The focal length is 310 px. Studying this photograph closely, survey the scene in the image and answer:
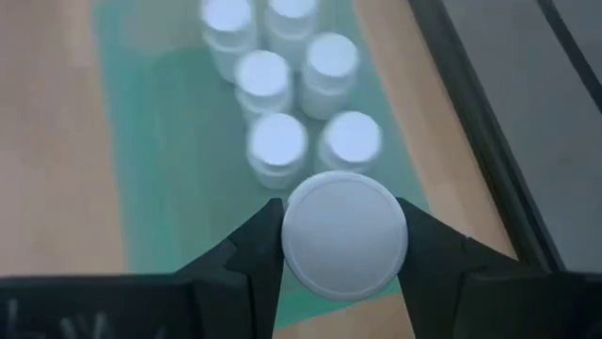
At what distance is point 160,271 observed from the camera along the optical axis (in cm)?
22.3

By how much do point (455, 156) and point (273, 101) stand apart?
0.169 metres

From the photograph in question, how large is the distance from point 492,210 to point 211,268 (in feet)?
0.860

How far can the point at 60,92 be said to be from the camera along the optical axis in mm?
253

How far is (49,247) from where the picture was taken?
222 millimetres

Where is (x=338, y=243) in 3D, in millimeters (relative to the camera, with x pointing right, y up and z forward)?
(10, -20, 83)

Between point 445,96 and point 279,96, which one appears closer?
point 279,96

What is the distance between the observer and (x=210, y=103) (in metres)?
0.260

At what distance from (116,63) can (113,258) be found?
0.163 m

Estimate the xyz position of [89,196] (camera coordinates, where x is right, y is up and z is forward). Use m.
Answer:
(-0.161, -0.021, 0.234)

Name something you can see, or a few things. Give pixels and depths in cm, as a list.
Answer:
- pill bottle (343, 234): 8.3 cm

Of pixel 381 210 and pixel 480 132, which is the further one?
pixel 480 132

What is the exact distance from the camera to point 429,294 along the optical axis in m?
0.069

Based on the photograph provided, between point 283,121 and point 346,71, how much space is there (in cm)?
5.6

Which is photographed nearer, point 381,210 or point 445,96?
point 381,210

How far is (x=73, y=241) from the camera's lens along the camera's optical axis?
22.4 cm

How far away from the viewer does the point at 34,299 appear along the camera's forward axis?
35 mm

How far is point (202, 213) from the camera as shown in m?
0.236
